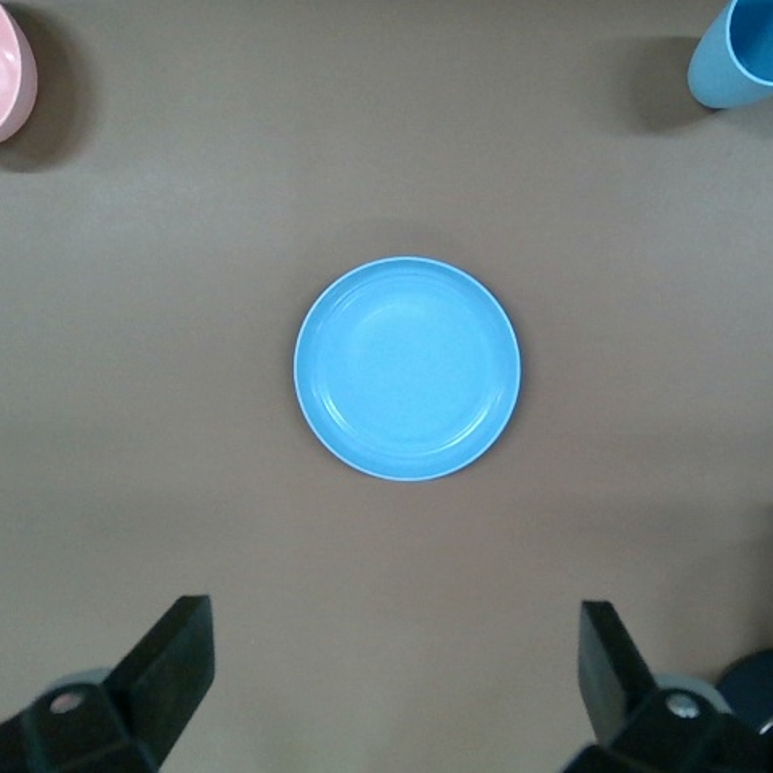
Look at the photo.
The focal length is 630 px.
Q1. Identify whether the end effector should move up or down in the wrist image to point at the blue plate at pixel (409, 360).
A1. Looks like up.

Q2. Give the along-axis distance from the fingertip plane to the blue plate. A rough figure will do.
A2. Approx. 41 cm.

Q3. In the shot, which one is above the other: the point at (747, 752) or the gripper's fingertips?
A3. In the shot, the gripper's fingertips are above the point at (747, 752).

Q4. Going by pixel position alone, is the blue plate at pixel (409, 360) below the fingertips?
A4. No.

